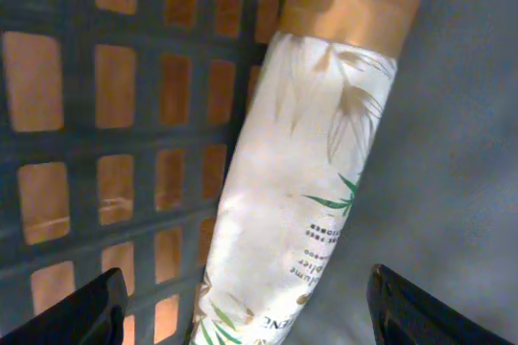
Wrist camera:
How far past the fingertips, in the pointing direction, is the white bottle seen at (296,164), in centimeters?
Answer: About 4.1 centimeters.
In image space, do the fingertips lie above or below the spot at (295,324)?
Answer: Above.
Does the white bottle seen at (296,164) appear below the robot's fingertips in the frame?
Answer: No.
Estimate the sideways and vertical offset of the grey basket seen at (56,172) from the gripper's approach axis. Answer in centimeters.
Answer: Left: 6.2 centimeters, then up: 2.8 centimeters.
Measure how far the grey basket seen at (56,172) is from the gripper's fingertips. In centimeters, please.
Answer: About 7.1 centimeters.
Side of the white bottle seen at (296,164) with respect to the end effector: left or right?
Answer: Right.
